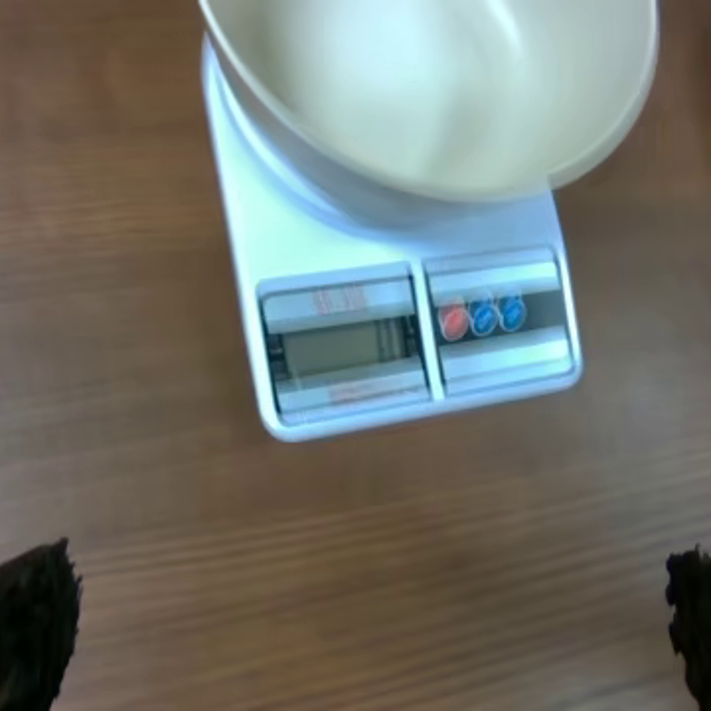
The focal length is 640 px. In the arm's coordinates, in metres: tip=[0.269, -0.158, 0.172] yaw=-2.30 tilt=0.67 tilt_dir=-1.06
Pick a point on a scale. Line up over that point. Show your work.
Scale: at (411, 318)
Spot straight below the gripper: (277, 510)
Gap right in the image ≈ 0.053 m
Gap up in the image ≈ 0.082 m
Image right, in the arm's axes = (cos(yaw), sin(yaw)) = (cos(-2.30), sin(-2.30)) = (-0.666, -0.746)
Image up, in the arm's axes = (-sin(yaw), cos(yaw)) = (0.746, -0.666)
Move = gap right × image right + gap up × image up = 0.053 × (-0.666, -0.746) + 0.082 × (0.746, -0.666) = (0.026, -0.094) m
New position = tip + move = (0.269, -0.158) + (0.026, -0.094) = (0.295, -0.252) m
Distance to move = √(0.026² + (-0.094)²) = 0.098 m
Already lined up (within 0.02 m)? 0.098 ≥ 0.02, so no
